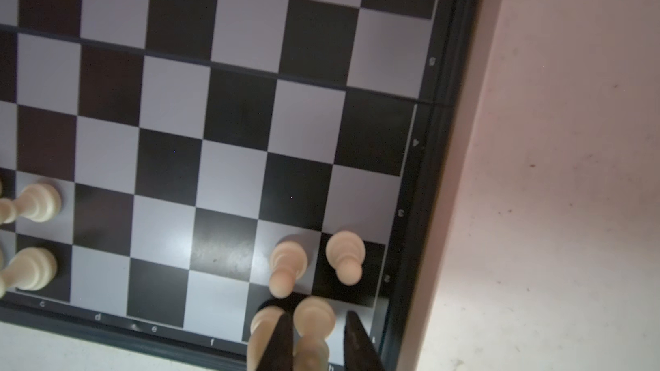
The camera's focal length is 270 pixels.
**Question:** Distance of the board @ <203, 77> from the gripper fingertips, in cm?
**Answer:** 9.8 centimetres

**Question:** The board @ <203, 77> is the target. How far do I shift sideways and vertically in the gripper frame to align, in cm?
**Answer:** left by 4.4 centimetres, then up by 6.9 centimetres

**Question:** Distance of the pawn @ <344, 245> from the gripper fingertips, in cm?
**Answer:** 2.9 centimetres

